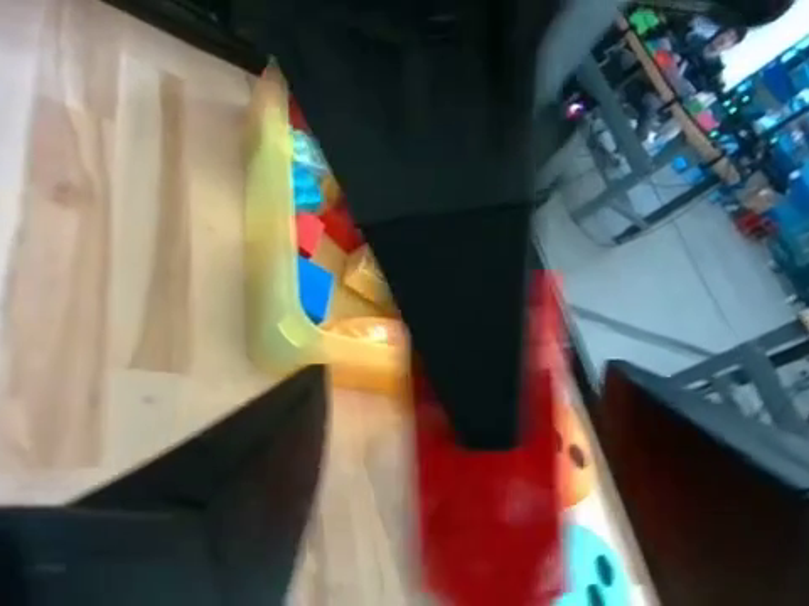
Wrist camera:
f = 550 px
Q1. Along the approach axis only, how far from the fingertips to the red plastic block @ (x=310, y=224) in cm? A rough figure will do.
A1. The red plastic block @ (x=310, y=224) is 27cm ahead.

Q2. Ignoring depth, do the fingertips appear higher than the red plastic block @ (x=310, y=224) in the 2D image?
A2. No.

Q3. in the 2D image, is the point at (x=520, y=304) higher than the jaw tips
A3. Yes.

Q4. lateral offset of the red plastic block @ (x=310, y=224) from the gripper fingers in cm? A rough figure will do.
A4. Should be 9cm to the left.

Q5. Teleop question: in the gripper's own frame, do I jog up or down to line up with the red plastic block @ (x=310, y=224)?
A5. Move down.

